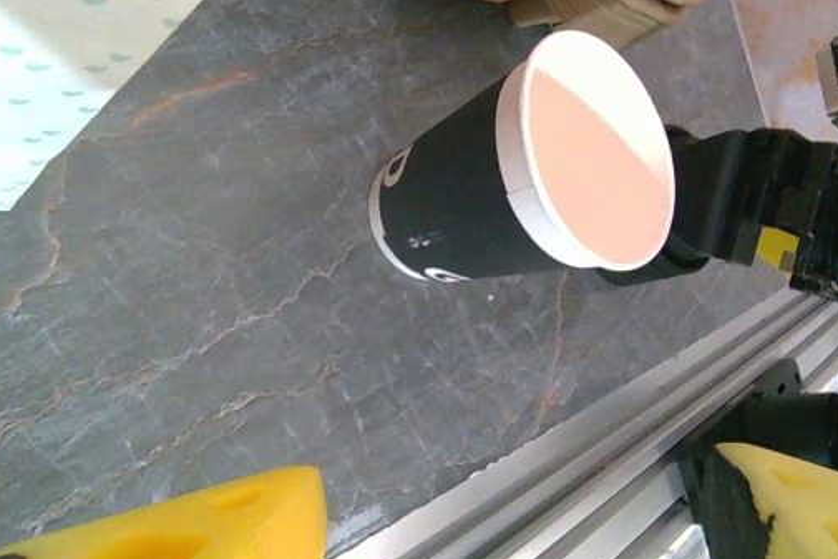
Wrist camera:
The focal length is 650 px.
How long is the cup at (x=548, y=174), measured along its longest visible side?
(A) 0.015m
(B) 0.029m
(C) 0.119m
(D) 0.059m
C
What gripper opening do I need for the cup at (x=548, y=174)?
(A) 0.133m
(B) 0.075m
B
